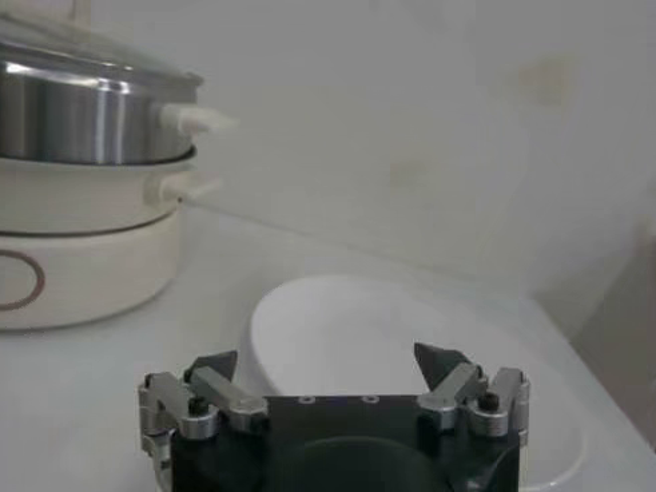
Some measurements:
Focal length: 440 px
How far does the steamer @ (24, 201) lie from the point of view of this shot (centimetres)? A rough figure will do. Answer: 30
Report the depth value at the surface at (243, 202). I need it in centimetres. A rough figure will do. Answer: 74
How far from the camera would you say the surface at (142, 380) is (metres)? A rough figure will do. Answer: 0.34
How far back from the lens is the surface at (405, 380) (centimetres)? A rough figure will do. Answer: 42
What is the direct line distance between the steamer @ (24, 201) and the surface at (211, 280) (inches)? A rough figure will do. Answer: 10
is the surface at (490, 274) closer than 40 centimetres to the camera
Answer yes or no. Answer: no
